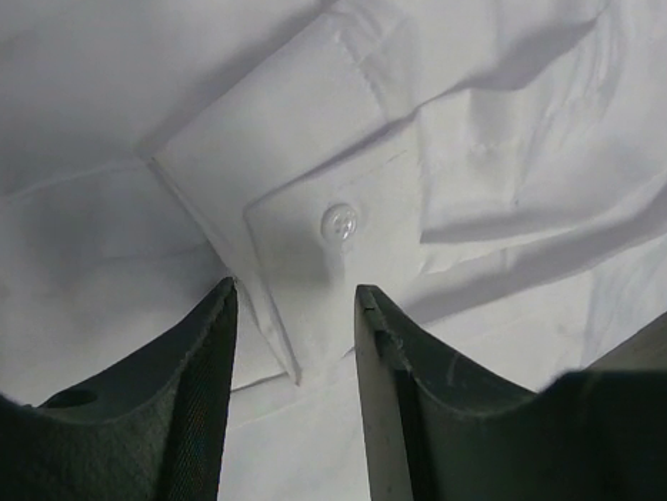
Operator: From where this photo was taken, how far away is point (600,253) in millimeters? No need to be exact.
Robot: about 239 mm
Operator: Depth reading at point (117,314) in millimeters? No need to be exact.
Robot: about 142 mm
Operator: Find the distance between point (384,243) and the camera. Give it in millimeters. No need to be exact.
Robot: about 180 mm
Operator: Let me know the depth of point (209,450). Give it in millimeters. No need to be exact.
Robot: about 105 mm
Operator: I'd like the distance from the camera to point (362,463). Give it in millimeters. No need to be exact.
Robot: about 213 mm
